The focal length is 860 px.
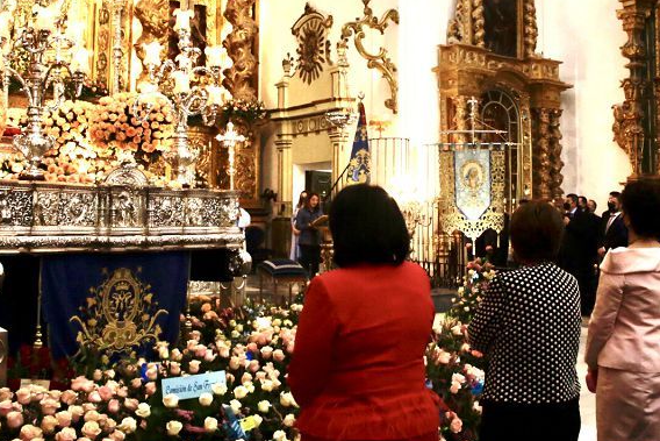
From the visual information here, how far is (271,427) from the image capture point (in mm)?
4156

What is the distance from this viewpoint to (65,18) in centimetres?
872

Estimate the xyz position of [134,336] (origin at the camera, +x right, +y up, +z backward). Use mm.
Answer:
(-1361, -804, -6144)

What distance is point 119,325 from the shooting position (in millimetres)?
6147

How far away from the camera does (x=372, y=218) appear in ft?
8.53

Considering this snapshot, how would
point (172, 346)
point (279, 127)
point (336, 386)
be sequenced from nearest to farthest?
point (336, 386), point (172, 346), point (279, 127)

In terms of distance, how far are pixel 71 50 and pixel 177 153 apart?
3.28m

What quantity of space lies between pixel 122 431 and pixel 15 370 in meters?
1.39

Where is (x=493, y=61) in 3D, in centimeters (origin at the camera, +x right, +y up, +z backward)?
(303, 295, -1574)

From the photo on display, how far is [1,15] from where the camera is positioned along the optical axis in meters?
8.81

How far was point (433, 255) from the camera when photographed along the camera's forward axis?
590 inches

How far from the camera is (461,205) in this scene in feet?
44.7

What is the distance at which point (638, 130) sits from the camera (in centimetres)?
1537

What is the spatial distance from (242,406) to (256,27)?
14.6 m

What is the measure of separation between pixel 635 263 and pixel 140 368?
278 centimetres

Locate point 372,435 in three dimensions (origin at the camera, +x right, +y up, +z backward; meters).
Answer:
(0.13, -0.63, -2.57)

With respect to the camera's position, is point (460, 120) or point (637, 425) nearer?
point (637, 425)

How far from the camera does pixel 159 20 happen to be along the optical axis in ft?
54.7

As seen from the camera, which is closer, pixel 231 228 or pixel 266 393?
pixel 266 393

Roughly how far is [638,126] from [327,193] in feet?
19.2

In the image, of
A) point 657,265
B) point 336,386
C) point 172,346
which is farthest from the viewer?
point 172,346

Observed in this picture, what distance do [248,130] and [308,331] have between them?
14.9 meters

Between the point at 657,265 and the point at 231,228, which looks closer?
the point at 657,265
